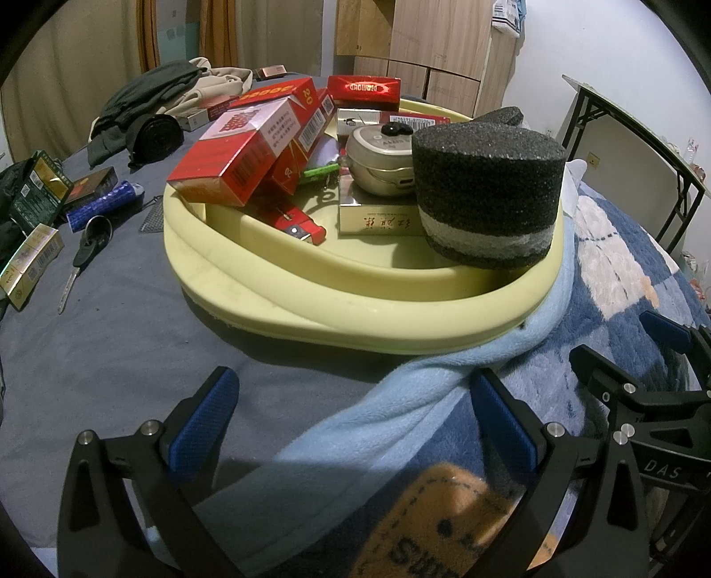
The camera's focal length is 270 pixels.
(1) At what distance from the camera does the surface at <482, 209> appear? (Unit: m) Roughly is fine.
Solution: 0.08 metres
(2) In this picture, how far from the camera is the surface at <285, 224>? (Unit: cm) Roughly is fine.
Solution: 15 centimetres
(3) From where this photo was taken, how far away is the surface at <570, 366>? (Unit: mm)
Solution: 105 millimetres
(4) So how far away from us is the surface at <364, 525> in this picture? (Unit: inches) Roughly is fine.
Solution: 3 inches
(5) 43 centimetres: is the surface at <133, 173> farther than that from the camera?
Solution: No
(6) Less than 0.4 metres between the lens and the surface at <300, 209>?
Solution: Yes
